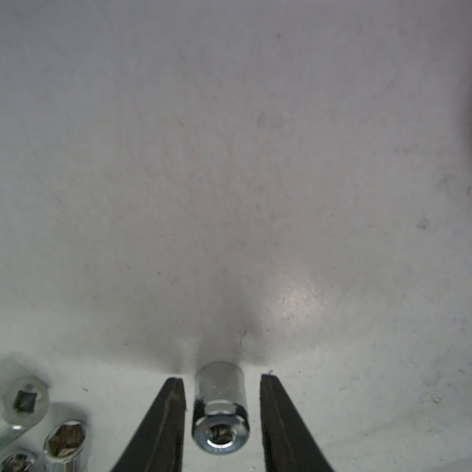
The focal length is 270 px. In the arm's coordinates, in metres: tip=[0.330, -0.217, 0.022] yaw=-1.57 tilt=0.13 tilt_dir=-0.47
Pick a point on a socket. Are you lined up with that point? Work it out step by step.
Socket: at (219, 409)
Going straight down, the gripper lands at: (212, 385)
Gap right in the image ≈ 0.002 m
Gap up in the image ≈ 0.001 m
Image right, in the arm's axes = (cos(yaw), sin(yaw)) = (cos(-1.57), sin(-1.57)) = (0.001, -1.000)
Image up, in the arm's axes = (-sin(yaw), cos(yaw)) = (1.000, 0.001)
Move = gap right · image right + gap up · image up = 0.002 · (0.001, -1.000) + 0.001 · (1.000, 0.001) = (0.001, -0.002) m
Target = tip + move = (0.330, -0.217) + (0.001, -0.002) = (0.331, -0.219) m
Length of the move = √(0.001² + (-0.002)²) = 0.002 m
Lined up (within 0.02 m)? 0.002 < 0.02, so yes
